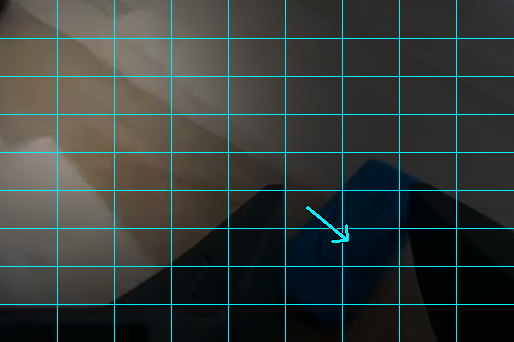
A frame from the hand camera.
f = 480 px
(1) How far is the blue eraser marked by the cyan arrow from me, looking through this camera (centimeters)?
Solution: 10
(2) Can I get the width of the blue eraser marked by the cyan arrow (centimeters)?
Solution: 2
